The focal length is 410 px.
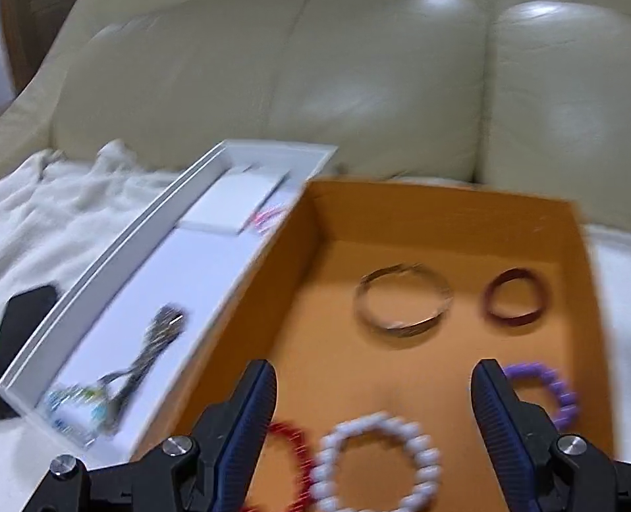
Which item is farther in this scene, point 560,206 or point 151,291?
point 151,291

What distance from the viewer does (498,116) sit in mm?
380

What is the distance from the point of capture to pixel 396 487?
0.585 ft

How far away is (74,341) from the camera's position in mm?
277

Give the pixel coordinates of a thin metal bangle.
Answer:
[402,299]

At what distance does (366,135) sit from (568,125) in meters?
0.214

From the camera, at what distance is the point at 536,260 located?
0.908ft

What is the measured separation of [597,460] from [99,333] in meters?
0.324

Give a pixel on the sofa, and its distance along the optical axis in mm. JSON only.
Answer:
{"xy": [404, 76], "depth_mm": 401}

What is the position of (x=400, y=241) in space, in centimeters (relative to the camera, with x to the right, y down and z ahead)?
(6.6, -1.1, 31.2)

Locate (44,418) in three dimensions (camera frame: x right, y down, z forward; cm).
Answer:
(-19.9, 11.2, 22.6)

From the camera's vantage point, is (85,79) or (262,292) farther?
(85,79)

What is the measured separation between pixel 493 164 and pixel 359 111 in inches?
6.06

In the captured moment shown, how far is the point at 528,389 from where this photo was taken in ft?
0.673

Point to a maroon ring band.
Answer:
[516, 297]

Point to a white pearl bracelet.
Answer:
(378, 474)

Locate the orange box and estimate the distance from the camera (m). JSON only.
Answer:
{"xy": [590, 314], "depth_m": 0.187}

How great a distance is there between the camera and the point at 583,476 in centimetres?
5.7

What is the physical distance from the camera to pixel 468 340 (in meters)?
0.239

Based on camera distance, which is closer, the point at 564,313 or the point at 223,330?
the point at 223,330

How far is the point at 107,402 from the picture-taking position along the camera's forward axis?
0.224 metres

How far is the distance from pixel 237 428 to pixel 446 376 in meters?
0.169

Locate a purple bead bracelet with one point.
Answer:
(556, 388)
